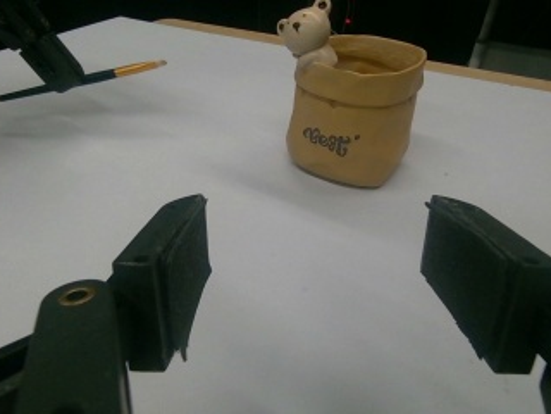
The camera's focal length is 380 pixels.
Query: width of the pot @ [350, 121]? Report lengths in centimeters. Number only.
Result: 7.1
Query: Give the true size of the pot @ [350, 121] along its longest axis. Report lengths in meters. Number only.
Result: 0.100
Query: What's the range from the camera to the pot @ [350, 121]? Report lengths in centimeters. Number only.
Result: 21.8
